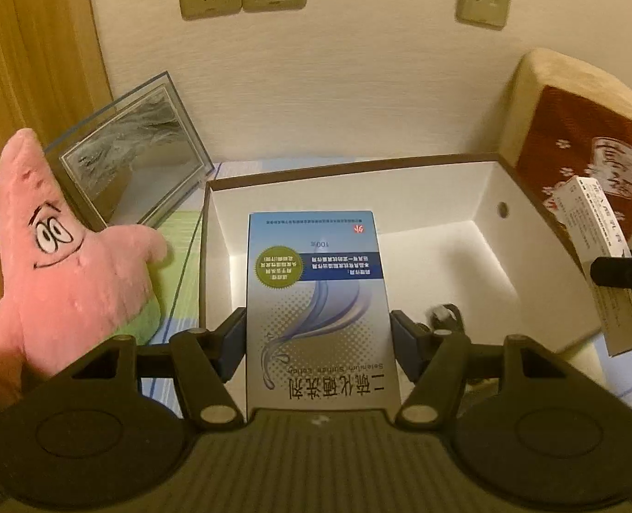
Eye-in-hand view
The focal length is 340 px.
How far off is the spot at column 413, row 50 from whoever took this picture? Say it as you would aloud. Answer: Four hundred fourteen millimetres
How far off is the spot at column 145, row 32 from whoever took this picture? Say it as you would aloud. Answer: Three hundred sixty-one millimetres
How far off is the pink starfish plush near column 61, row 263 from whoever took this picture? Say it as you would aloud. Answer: Two hundred twenty-six millimetres
